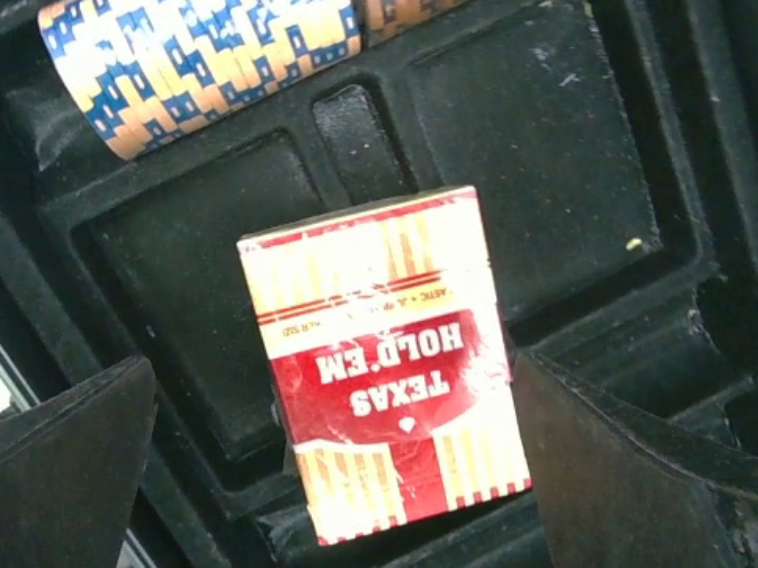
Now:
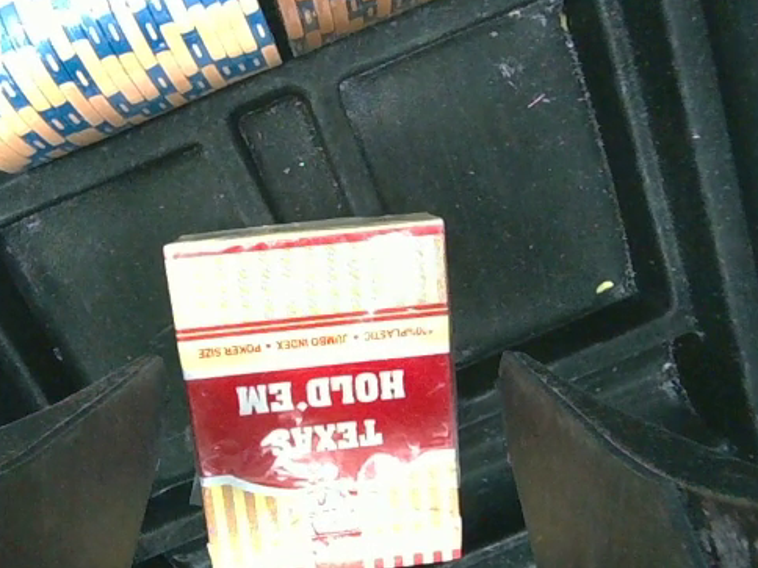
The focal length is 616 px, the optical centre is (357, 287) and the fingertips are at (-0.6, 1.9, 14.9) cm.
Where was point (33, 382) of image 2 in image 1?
[138, 354]
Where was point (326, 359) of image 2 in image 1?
[391, 322]
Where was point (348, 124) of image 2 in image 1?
[412, 105]
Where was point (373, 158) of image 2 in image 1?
[430, 136]
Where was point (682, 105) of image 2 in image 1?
[701, 72]
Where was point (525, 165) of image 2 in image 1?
[560, 137]
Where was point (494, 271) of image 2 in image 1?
[536, 234]
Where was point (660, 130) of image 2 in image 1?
[681, 97]
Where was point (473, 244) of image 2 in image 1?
[518, 211]
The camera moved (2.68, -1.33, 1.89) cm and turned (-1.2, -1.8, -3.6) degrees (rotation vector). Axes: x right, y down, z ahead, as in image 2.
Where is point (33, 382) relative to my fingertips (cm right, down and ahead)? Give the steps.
Same point in image 1: (138, 354)
Lens distortion: small
Without the rotation = (138, 354) rotated by (1.2, 1.8, 3.6) degrees = (157, 327)
Shift in x = 157 - 33 = 124 px
Pixels from centre = 157 - 357 = -200 px
Depth = (focal length × move right - pixels from centre × move ahead) / shift = (616 × 2.68 - (-200) × 1.89) / 124 = (1650.88 - (-378)) / 124 = 2028.88 / 124 = 16.4 cm
Right of the camera = (x - centre x) × depth / focal length = (33 - 357) × 16.4 / 616 = -8.6 cm
Down from the camera = (y - centre y) × depth / focal length = (382 - 287) × 16.4 / 616 = 2.5 cm
Offset = (right, down, depth) - fingertips = (-8.6, 2.5, 16.4) - (-0.6, 1.9, 14.9) = (-8.0, 0.6, 1.5) cm
Between the fingers? no
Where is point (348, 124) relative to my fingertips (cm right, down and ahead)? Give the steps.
Same point in image 1: (412, 105)
Lens distortion: small
Without the rotation = (412, 105) rotated by (1.2, 1.8, 3.6) degrees = (444, 95)
Shift in x = 444 - 348 = 96 px
Pixels from centre = 444 - 357 = 87 px
Depth = (focal length × move right - pixels from centre × move ahead) / shift = (616 × 2.68 - 87 × 1.89) / 96 = (1650.88 - 164.43) / 96 = 1486.45 / 96 = 15.5 cm
Right of the camera = (x - centre x) × depth / focal length = (348 - 357) × 15.5 / 616 = -0.2 cm
Down from the camera = (y - centre y) × depth / focal length = (124 - 287) × 15.5 / 616 = -4.1 cm
Offset = (right, down, depth) - fingertips = (-0.2, -4.1, 15.5) - (-0.6, 1.9, 14.9) = (0.4, -6.0, 0.6) cm
Between the fingers? no
